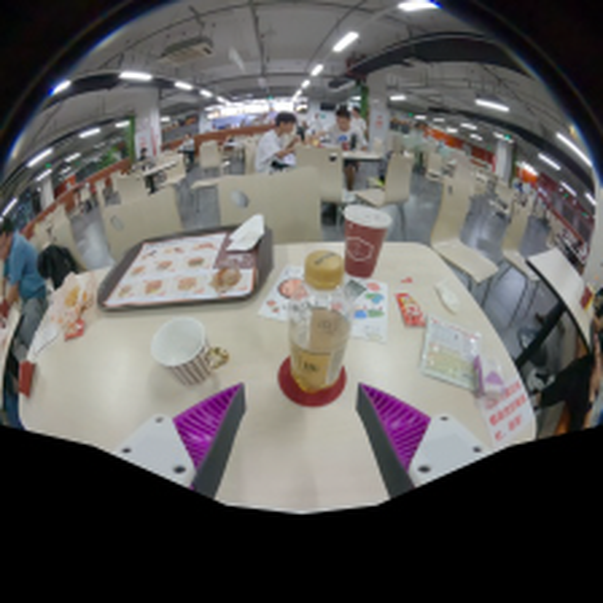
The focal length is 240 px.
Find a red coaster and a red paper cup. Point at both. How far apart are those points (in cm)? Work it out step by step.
Red coaster: pixel (316, 399), depth ~ 27.8 cm
Red paper cup: pixel (364, 240), depth ~ 40.1 cm
Offset in the image plane ~ 24.9 cm
Depth offset = 40.1 - 27.8 = 12.3 cm
Total distance = sqrt(offset in the image plane**2 + depth offset**2) = sqrt(24.9**2 + 12.3**2) = 27.8 cm
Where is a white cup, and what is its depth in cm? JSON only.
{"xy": [184, 345], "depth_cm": 31.2}
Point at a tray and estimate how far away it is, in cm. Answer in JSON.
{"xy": [179, 270], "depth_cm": 46.6}
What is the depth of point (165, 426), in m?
0.080
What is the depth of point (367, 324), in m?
0.373
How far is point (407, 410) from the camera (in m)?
0.103
